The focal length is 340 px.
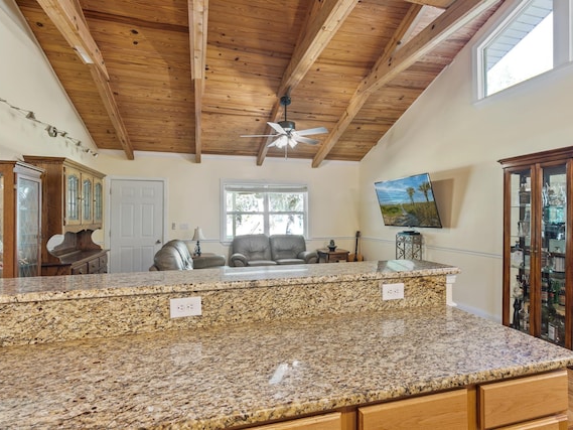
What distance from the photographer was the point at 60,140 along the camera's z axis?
4499mm

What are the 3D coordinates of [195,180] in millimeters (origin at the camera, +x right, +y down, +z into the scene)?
(-1711, -648, 6360)

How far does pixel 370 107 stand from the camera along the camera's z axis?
5217 millimetres

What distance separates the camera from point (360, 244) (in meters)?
7.00

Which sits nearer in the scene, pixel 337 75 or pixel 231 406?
pixel 231 406

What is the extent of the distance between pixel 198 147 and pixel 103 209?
1.89 m

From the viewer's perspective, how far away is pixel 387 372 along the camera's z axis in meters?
0.94

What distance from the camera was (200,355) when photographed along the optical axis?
1.04 metres

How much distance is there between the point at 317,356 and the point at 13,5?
441 cm

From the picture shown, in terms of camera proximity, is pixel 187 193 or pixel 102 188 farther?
pixel 187 193

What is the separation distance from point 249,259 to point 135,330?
506cm

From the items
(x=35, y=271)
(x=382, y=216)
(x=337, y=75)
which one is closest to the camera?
(x=35, y=271)

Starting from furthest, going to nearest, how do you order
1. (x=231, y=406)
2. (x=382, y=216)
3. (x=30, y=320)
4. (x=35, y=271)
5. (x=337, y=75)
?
(x=382, y=216) → (x=337, y=75) → (x=35, y=271) → (x=30, y=320) → (x=231, y=406)

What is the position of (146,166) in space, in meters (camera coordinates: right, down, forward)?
(-2.54, -0.88, 6.12)

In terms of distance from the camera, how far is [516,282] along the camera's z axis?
3.36 meters

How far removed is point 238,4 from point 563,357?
12.9ft

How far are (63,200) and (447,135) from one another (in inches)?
187

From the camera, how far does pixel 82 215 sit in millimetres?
4235

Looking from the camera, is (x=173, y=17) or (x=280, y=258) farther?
(x=280, y=258)

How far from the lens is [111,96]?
444 centimetres

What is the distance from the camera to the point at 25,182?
117 inches

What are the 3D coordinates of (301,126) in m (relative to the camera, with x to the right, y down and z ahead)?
(0.25, -1.46, 5.50)

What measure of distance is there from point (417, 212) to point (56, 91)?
5.13 m
